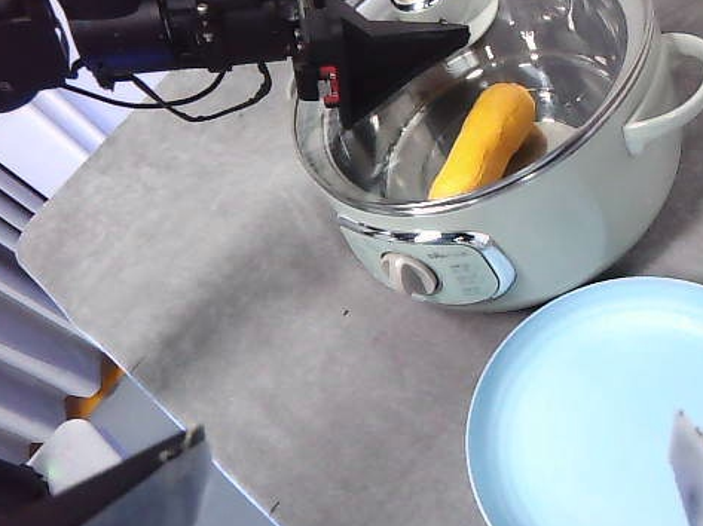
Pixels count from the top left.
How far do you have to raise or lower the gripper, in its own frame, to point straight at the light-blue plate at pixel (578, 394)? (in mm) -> 131 millimetres down
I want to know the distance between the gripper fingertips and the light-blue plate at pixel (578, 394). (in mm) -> 308 millimetres
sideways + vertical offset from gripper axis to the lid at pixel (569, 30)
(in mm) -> 87 millimetres right and 88 millimetres up
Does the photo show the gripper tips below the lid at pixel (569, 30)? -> yes
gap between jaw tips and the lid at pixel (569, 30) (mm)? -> 418 millimetres
